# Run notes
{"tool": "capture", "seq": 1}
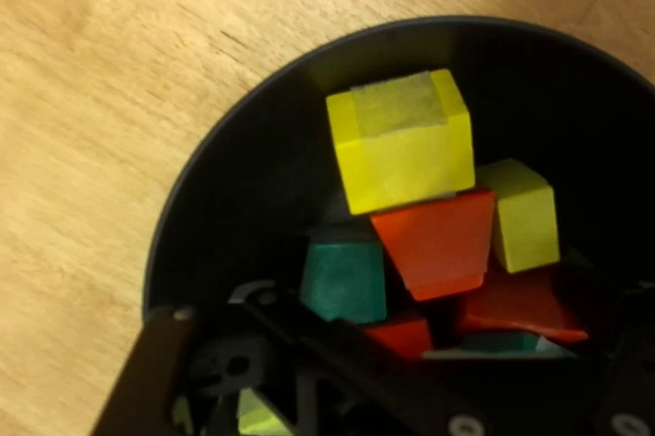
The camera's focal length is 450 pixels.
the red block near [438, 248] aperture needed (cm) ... 3.4
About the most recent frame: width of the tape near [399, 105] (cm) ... 2.4
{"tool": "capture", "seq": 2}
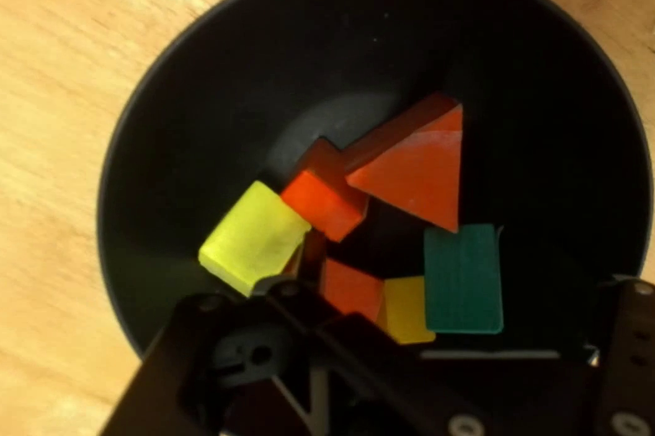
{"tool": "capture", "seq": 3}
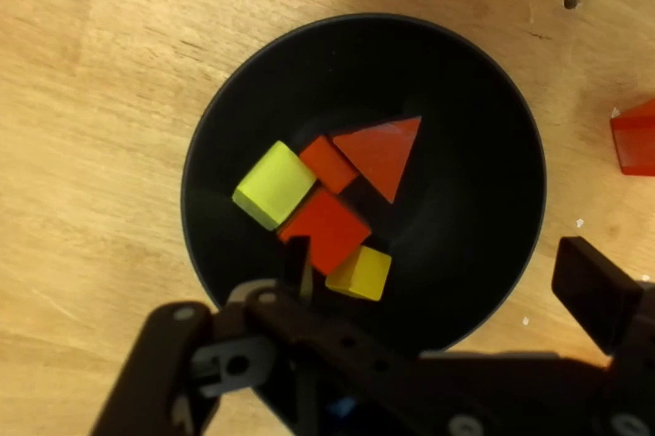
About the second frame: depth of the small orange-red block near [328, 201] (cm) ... 16.3
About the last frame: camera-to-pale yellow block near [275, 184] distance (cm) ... 22.6
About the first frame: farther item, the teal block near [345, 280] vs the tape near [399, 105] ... teal block
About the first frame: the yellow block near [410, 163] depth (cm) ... 13.1
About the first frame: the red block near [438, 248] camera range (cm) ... 14.7
